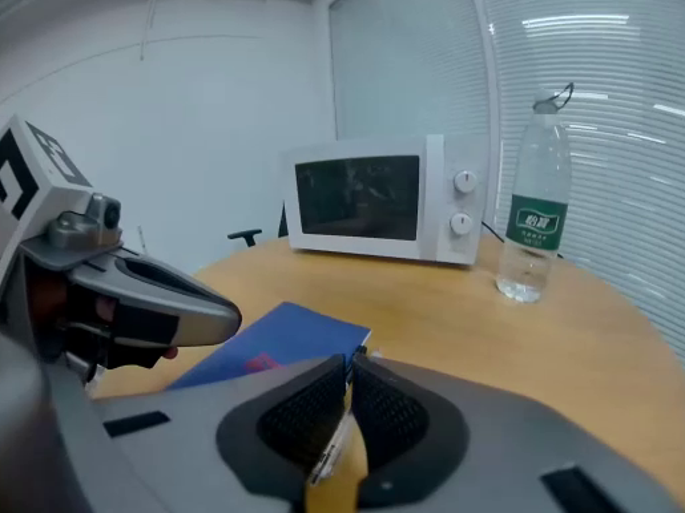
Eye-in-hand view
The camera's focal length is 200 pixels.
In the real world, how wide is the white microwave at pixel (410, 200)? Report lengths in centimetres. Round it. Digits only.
23
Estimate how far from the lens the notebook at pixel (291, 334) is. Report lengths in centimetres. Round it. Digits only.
24
